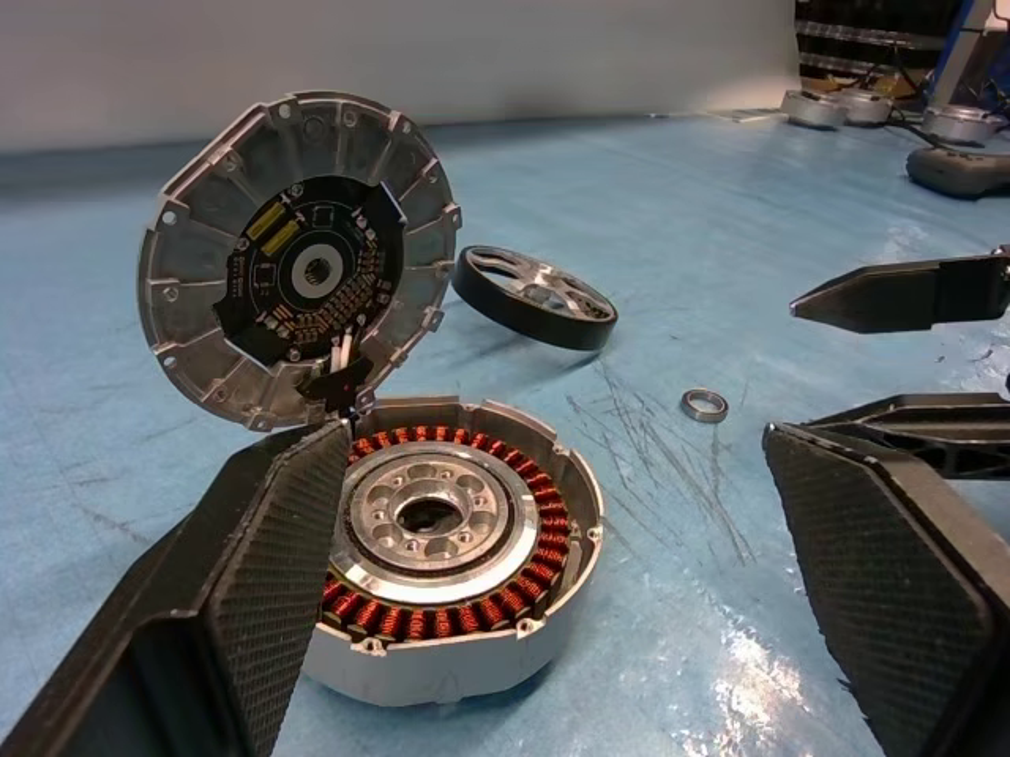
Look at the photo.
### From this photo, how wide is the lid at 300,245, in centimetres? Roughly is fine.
9 centimetres

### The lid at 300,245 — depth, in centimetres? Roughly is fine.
16 centimetres

